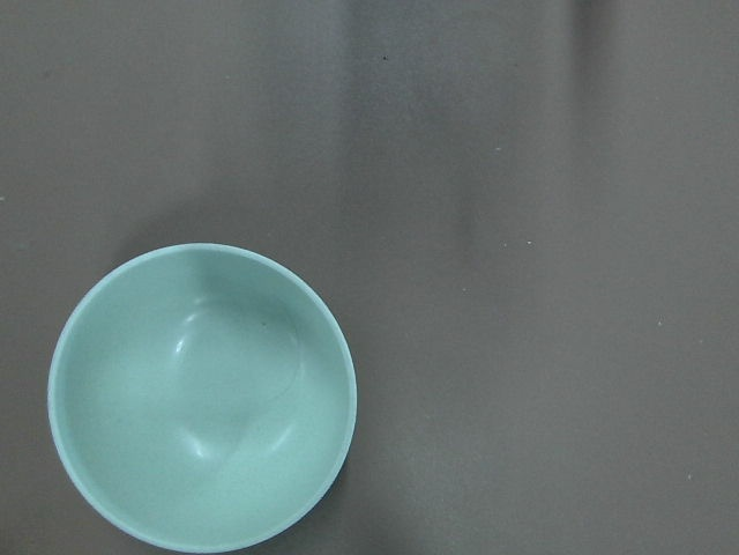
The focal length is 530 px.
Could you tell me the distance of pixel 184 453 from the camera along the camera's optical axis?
0.276 meters

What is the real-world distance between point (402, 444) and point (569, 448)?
0.296 ft

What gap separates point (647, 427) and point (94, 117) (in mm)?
342

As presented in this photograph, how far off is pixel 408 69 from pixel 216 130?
0.108 m

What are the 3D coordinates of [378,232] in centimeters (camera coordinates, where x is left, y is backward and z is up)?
(-0.4, -28.8, 2.3)

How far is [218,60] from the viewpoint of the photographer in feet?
0.947

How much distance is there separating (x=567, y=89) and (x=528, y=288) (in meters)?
0.109

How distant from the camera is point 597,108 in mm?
288

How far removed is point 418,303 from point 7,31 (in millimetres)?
268

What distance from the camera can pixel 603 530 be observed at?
0.287m

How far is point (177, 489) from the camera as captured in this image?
26.1 cm

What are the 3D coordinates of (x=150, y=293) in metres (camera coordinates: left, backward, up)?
(0.105, -0.255, -0.008)

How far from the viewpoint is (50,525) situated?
28.7 centimetres

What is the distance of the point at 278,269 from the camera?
23.5cm

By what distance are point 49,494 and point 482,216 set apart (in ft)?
0.911

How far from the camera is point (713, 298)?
0.944 feet

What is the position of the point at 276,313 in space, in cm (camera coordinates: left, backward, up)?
(4.9, -27.8, -2.0)

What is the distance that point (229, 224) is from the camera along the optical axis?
288 mm
